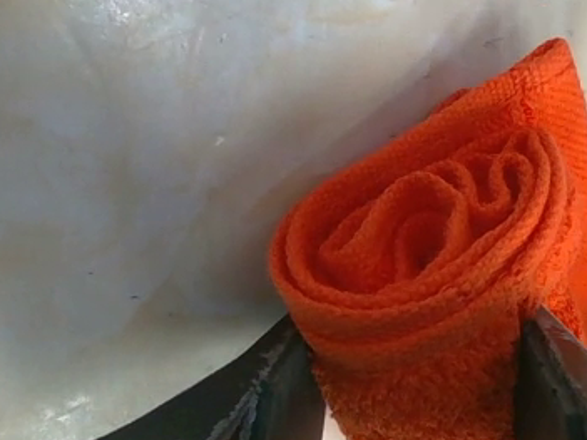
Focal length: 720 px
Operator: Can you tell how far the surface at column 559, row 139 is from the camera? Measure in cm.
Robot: That's 13.9 cm.
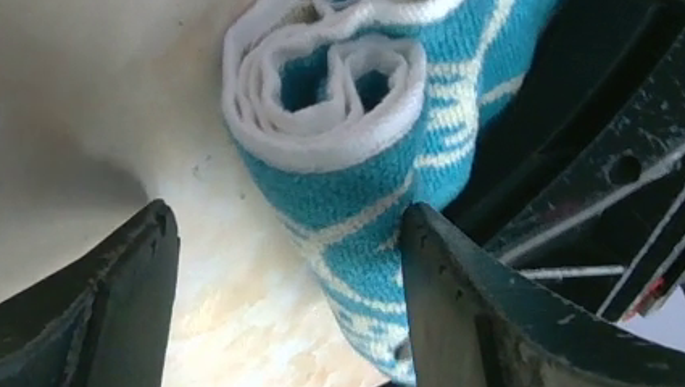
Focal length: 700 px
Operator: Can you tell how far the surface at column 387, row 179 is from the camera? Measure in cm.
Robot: That's 14.3 cm.
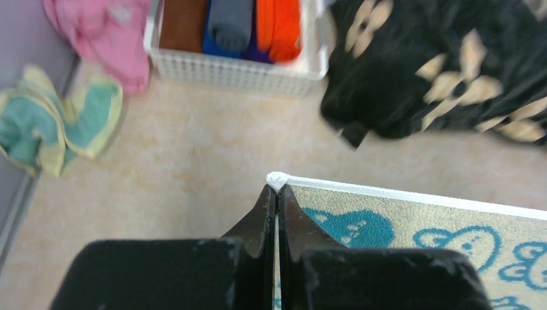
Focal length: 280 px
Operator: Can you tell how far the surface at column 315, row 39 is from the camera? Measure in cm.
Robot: That's 51.2 cm.
